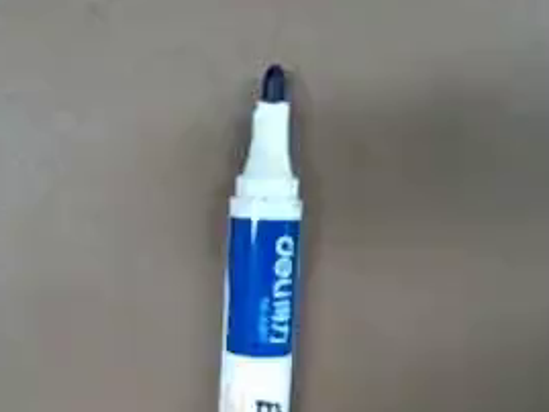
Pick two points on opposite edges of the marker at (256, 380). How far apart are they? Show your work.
Real size ≈ 1.4 cm
Endpoints: (221, 378), (291, 382)
Apparent size = √((291 - 221)² + (382 - 378)²) = 70 px
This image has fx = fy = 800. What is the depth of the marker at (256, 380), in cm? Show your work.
Depth = focal length × real size / apparent size = 800 × 1.4 / 70 = 16.0 cm
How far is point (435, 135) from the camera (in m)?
0.163
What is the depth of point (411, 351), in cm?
17.1
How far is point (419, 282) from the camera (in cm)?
16.8
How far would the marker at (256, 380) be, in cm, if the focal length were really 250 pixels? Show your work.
Depth = focal length × real size / apparent size = 250 × 1.4 / 70 = 5.0 cm
